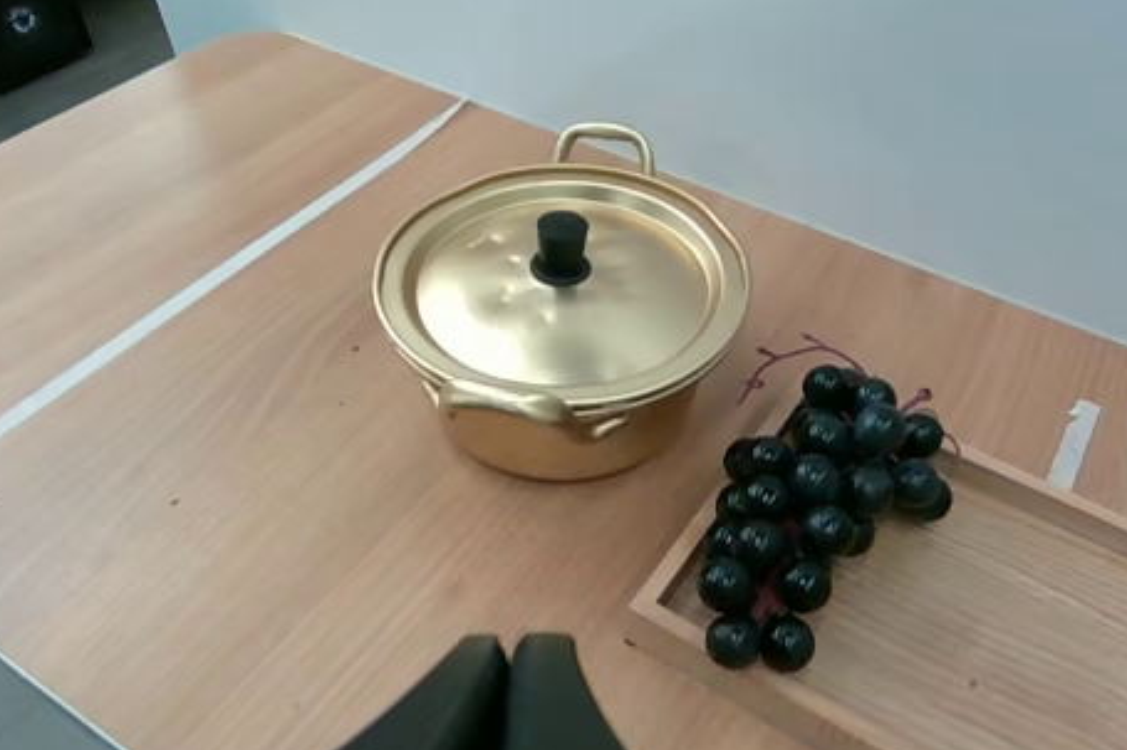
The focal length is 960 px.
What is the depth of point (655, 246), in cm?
45.5
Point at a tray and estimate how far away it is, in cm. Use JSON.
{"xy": [1113, 659], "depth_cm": 38.3}
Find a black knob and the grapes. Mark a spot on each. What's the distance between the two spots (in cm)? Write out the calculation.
Black knob: pixel (561, 248), depth ≈ 41.3 cm
Grapes: pixel (816, 496), depth ≈ 37.2 cm
Gap in the image plane ≈ 14.5 cm
Depth gap = 41.3 − 37.2 = 4.1 cm
Straight-line distance = √(gap in the image plane² + depth gap²) = √(14.5² + 4.1²) = 15.1 cm
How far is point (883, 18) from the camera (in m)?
0.49
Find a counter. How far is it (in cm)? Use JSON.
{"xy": [199, 486], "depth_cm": 43.7}
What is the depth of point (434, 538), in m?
0.42
